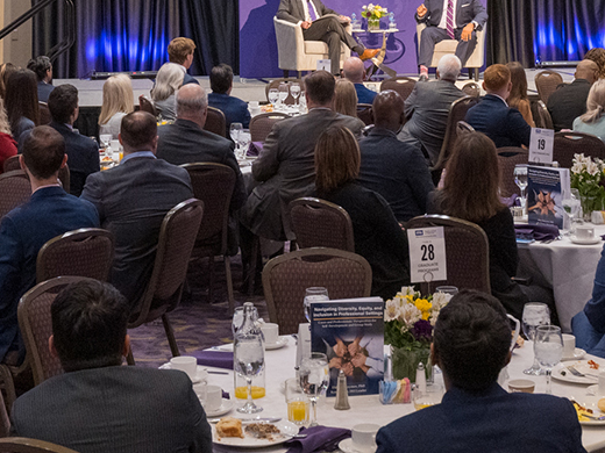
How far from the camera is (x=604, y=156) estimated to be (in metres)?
8.89

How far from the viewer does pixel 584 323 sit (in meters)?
5.19

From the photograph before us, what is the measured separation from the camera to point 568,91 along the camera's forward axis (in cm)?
1107

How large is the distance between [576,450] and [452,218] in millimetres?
2726

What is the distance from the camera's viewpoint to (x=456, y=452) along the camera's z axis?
327 centimetres

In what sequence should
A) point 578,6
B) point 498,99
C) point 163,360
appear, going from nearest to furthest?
point 163,360, point 498,99, point 578,6

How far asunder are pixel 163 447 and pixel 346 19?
1305 cm

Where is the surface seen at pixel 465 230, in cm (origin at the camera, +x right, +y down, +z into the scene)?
(61, 1, 605)

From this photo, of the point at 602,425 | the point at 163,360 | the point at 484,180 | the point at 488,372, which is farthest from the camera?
the point at 163,360

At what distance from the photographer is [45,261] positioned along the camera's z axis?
555 cm

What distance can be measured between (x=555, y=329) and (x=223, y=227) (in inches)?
151

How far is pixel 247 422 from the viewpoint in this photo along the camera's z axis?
13.2ft

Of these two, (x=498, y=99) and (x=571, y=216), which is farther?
(x=498, y=99)

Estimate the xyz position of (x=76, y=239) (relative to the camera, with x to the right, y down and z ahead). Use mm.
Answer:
(-790, 46, 5623)

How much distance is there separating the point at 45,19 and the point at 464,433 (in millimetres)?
14216

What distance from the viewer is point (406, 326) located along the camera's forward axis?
13.5 feet

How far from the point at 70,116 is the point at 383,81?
606cm

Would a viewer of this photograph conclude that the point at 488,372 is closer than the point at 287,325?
Yes

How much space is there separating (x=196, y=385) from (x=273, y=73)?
13375mm

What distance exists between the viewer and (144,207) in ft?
21.8

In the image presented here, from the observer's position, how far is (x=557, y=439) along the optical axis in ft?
10.9

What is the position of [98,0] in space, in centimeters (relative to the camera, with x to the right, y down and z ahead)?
(-217, -240, 1708)

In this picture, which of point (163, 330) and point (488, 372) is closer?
point (488, 372)
